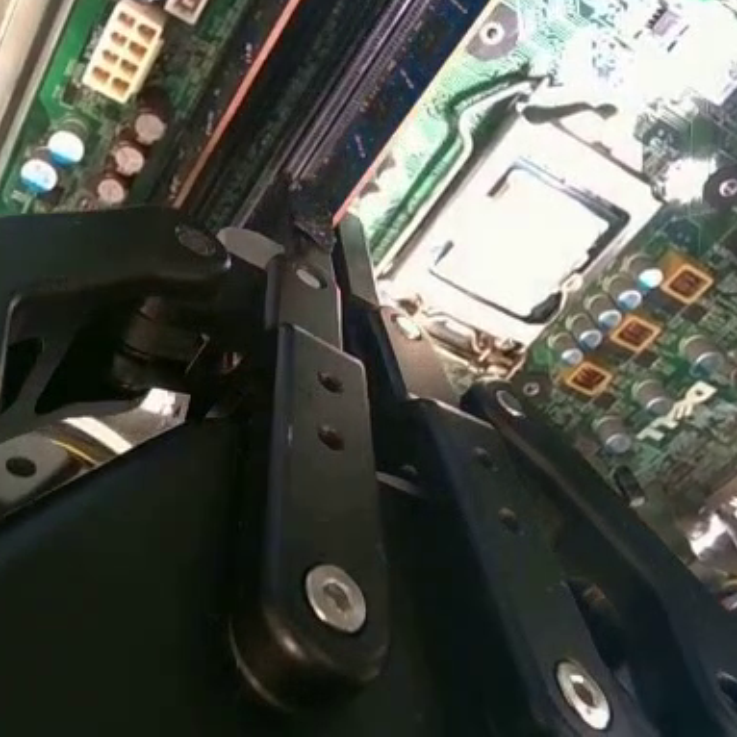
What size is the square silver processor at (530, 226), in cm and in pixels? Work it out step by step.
True size: about 5.4 cm
Edges: (452, 316), (597, 151)
Apparent size = sqrt((597 - 452)^2 + (316 - 151)^2) = 220 px
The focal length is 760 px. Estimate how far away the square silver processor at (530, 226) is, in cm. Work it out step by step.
Depth = focal length * true size / apparent size = 760 * 5.4 / 220 = 18.7 cm
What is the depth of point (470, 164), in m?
0.18
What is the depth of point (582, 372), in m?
0.21
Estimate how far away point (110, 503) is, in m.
0.07
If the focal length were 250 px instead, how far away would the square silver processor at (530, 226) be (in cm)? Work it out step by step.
Depth = focal length * true size / apparent size = 250 * 5.4 / 220 = 6.1 cm
